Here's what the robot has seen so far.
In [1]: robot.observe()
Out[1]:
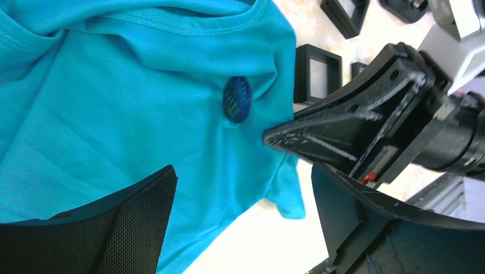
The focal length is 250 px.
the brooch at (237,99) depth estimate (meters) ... 0.226
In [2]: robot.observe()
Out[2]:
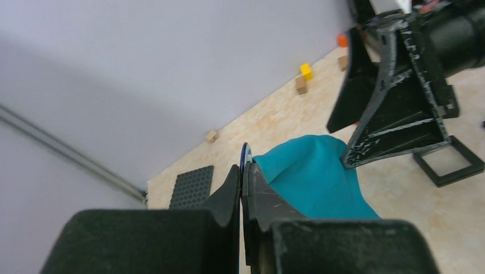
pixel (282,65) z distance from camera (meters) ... 0.741
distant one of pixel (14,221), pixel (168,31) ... pixel (168,31)
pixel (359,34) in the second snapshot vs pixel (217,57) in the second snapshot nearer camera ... pixel (359,34) in the second snapshot
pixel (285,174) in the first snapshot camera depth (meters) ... 0.244
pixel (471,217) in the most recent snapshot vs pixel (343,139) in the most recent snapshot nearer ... pixel (471,217) in the most recent snapshot
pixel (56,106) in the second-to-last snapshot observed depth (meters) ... 0.167
